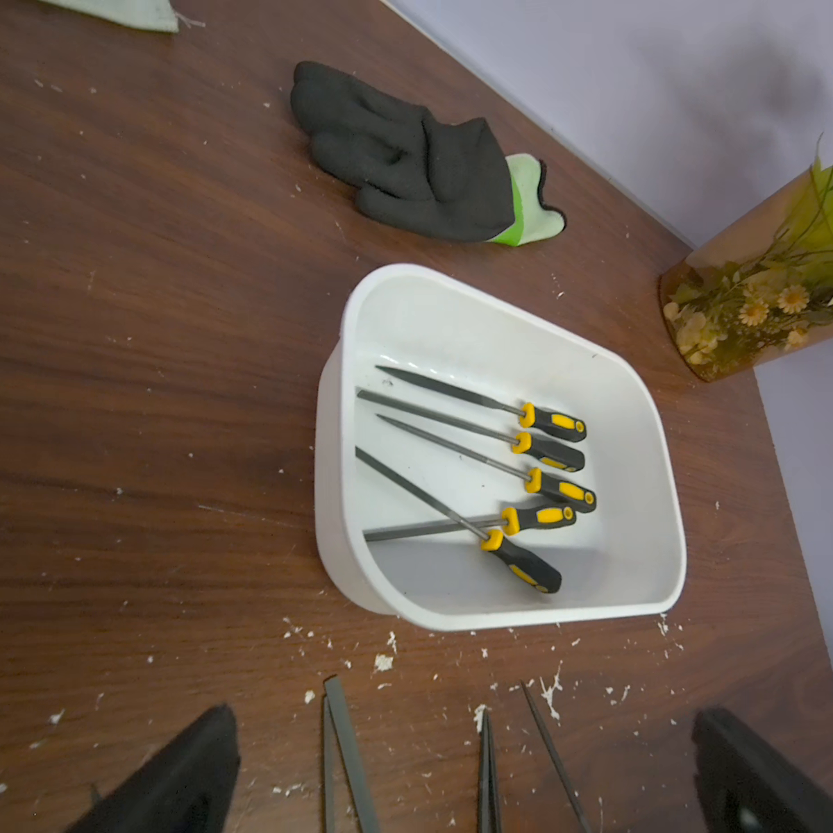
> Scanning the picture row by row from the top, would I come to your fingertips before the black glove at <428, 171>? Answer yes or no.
No.
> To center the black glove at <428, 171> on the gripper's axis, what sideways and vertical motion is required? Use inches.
left by 0.9, up by 4.1
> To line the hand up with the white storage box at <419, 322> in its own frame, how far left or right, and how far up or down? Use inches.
left by 0.9, up by 1.2
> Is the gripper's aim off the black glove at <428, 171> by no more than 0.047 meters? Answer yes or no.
No.
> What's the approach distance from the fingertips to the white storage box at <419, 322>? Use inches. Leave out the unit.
7.9
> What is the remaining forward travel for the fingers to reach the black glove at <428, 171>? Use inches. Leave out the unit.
12.8
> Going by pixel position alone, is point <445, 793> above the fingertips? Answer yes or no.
No.
